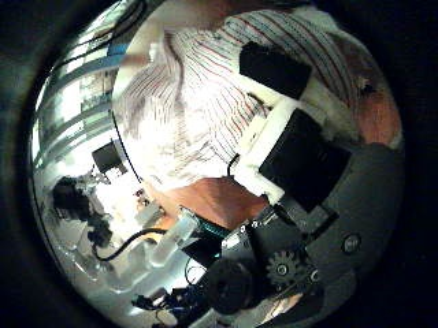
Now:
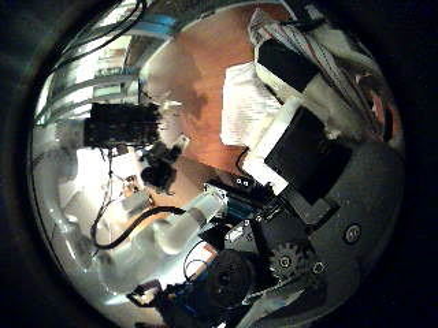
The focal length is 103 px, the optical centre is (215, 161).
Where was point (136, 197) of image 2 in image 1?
[147, 210]
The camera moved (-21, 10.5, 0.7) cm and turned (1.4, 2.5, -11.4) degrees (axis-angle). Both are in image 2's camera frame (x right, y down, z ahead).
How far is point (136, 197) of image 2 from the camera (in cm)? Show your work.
Same point in image 1: (147, 210)
Lens distortion: too large to triangulate
Depth by eye ≈ 460.0 cm
